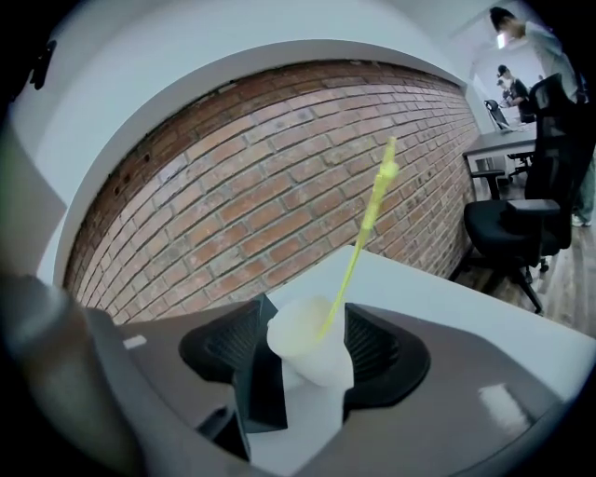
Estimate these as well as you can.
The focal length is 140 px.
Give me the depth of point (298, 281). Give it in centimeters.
41.9 cm
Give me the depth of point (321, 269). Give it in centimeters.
41.2 cm
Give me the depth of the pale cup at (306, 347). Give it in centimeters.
11.3 cm
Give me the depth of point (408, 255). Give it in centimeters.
53.7 cm
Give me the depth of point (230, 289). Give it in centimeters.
41.0 cm
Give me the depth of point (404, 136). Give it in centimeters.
47.0 cm
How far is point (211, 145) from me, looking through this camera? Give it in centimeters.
34.8 cm
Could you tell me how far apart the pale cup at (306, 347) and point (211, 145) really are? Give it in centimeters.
52.8 cm
